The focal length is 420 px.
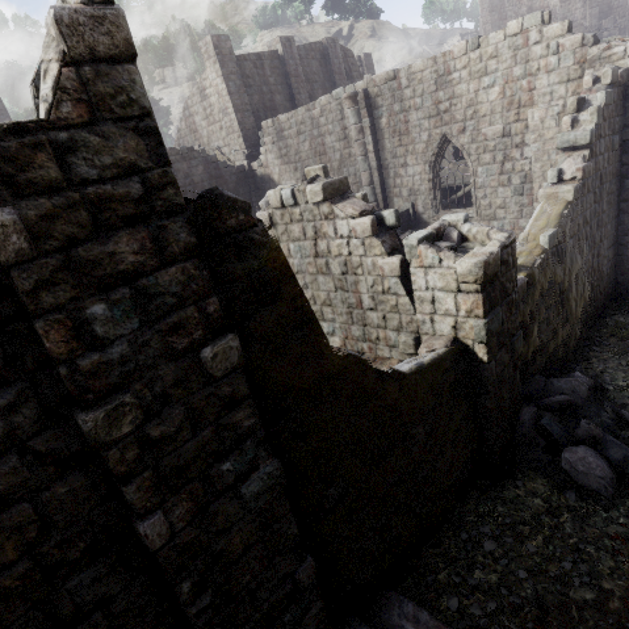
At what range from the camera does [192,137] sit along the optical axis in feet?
97.4

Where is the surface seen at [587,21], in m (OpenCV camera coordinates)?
(39.93, -42.68, 60.05)

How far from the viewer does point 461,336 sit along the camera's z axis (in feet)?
23.7

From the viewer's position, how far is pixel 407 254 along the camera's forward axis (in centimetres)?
737

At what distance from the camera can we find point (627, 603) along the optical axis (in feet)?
17.7

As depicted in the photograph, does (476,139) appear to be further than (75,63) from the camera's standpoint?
Yes

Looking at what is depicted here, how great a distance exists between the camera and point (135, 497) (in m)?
3.41

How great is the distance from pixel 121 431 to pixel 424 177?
671 inches

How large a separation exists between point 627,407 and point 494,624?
19.4ft

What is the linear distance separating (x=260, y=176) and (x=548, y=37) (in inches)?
660

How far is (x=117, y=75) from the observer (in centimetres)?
307

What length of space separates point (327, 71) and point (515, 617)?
1282 inches

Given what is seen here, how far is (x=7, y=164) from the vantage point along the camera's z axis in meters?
2.70

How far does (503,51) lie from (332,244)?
10.2 meters

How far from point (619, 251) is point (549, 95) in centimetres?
553

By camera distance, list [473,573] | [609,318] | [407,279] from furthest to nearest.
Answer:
1. [609,318]
2. [407,279]
3. [473,573]

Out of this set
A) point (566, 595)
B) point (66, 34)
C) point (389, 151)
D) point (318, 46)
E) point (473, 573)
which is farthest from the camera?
point (318, 46)

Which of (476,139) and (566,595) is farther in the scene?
(476,139)

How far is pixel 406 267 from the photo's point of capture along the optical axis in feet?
27.8

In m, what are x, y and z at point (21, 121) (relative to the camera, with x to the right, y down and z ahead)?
(-1.82, -1.20, 2.74)

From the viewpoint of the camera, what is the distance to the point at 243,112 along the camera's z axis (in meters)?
25.5

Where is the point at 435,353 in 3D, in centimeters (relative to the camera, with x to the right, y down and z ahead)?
(201, 65, 684)
